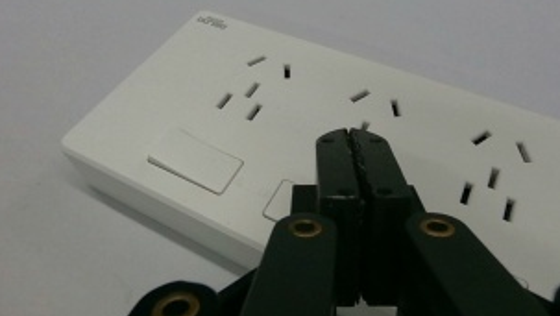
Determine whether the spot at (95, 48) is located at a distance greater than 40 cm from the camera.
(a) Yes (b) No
(b) No
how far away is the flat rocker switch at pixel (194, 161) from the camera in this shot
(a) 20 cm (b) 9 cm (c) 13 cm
(c) 13 cm
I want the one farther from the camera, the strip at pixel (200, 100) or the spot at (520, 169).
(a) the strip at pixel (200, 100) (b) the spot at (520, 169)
(a) the strip at pixel (200, 100)
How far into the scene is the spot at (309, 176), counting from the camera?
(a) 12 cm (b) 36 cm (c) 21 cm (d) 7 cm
(a) 12 cm
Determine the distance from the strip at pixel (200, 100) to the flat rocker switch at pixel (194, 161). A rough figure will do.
3 cm
